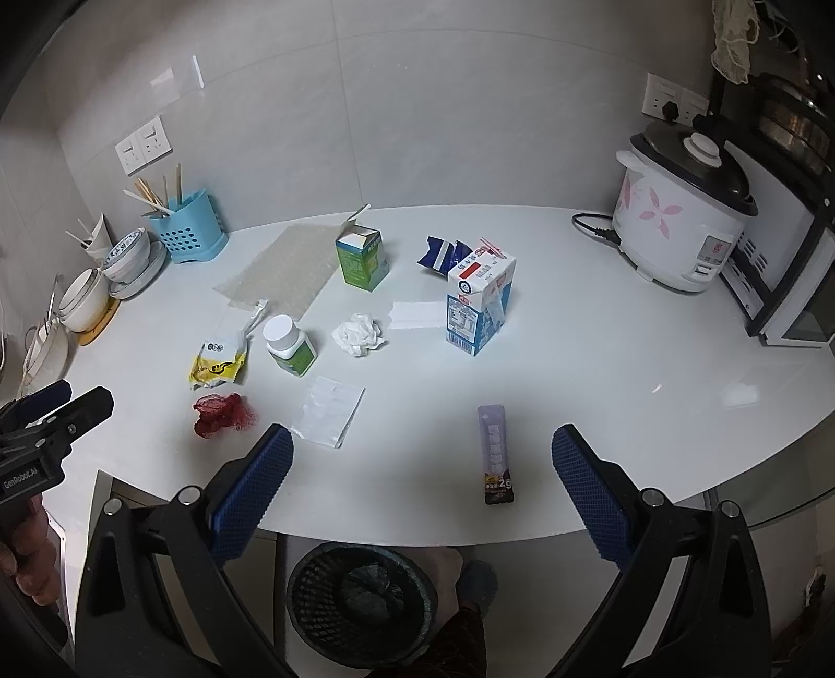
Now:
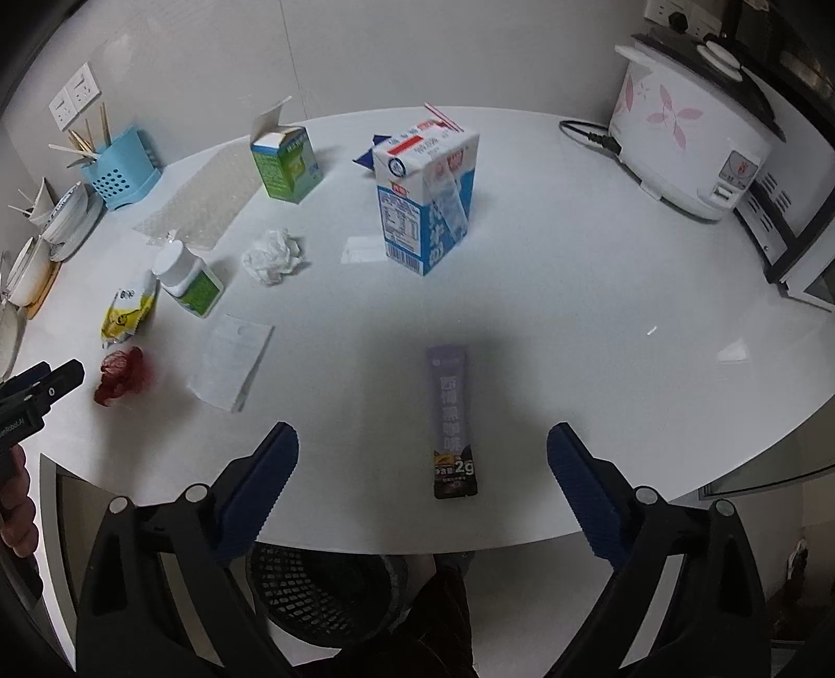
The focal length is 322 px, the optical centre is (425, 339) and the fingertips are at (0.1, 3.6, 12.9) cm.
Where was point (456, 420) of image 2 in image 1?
[499, 453]
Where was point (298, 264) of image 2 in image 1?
[382, 343]
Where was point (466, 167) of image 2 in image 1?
[506, 281]
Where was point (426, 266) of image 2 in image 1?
[476, 349]
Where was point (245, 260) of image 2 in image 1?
[340, 336]
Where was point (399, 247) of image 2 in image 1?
[458, 336]
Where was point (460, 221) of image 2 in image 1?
[499, 317]
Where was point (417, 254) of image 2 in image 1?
[471, 341]
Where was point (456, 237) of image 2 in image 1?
[497, 327]
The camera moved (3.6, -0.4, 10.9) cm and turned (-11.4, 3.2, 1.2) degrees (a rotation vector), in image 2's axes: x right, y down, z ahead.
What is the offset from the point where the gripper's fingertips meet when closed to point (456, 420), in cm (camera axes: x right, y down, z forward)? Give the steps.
Match in image 1: (499, 453)
Lens distortion: too large to triangulate
Depth ≈ 20.7 cm
Right of the camera = (x − centre x) × depth ÷ focal length = (456 − 425) × 20.7 ÷ 322 = 2.0 cm
Down from the camera = (y − centre y) × depth ÷ focal length = (420 − 339) × 20.7 ÷ 322 = 5.2 cm
Offset = (right, down, depth) − fingertips = (2.0, 5.2, 20.7) − (0.1, 3.6, 12.9) = (1.9, 1.6, 7.8) cm
Between the fingers? no
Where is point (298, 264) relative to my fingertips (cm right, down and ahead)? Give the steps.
Match in image 1: (382, 343)
Lens distortion: too large to triangulate
Depth ≈ 27.0 cm
Right of the camera ≈ -11.5 cm
Down from the camera ≈ -6.8 cm
Offset = (right, down, depth) − fingertips = (-11.5, -6.8, 27.0) − (0.1, 3.6, 12.9) = (-11.6, -10.4, 14.1) cm
Between the fingers? no
